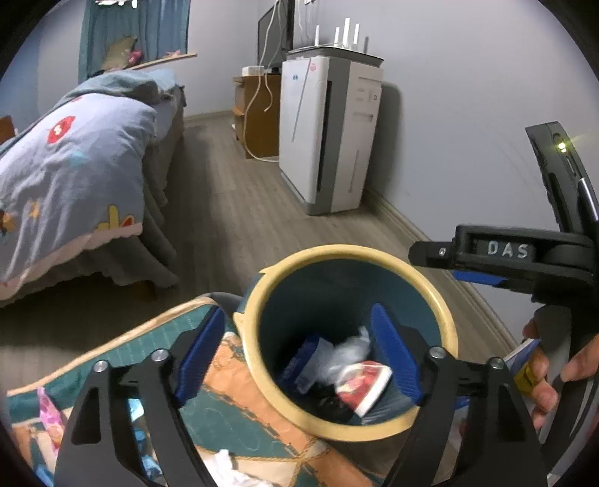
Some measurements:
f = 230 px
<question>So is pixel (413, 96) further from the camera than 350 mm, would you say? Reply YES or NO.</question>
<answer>YES.</answer>
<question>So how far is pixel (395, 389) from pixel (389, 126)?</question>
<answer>789 mm.</answer>
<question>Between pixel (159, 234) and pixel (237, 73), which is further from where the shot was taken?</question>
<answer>Pixel (237, 73).</answer>
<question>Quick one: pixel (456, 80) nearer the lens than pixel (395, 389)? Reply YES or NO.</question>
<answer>NO.</answer>
